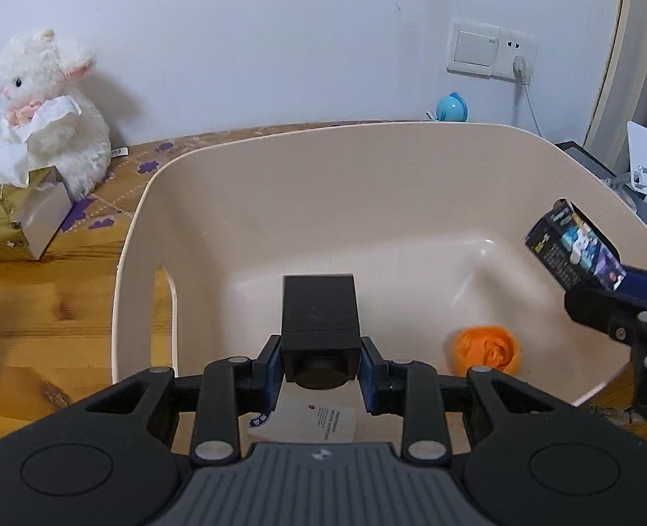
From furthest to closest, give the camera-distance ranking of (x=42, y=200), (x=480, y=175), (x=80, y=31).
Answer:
(x=80, y=31) > (x=42, y=200) > (x=480, y=175)

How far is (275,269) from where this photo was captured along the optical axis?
29.0 centimetres

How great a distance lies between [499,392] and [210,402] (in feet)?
0.24

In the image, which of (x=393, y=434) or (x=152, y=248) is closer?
(x=152, y=248)

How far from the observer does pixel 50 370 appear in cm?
21.9

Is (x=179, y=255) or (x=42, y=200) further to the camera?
(x=42, y=200)

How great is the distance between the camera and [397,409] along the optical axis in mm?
100

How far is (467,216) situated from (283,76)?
326mm

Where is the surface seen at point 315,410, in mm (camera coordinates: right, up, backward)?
(-5, -93, -216)

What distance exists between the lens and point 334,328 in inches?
5.47

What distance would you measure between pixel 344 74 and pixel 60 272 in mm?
445

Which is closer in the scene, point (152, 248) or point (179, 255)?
point (152, 248)

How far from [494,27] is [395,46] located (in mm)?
174

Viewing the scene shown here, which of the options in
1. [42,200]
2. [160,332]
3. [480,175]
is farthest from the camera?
[42,200]

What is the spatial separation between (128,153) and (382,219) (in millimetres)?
394

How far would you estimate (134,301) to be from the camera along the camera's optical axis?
0.462 ft

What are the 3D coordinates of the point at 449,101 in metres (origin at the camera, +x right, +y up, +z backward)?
(0.178, 0.225, -0.452)

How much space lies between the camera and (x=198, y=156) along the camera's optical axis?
0.21m

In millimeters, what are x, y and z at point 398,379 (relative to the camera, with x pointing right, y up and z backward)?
(23, -35, -104)

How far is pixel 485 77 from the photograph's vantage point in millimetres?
501

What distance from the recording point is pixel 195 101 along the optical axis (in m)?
0.46

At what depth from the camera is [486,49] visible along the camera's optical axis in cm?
46.1

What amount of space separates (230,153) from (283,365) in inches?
5.62
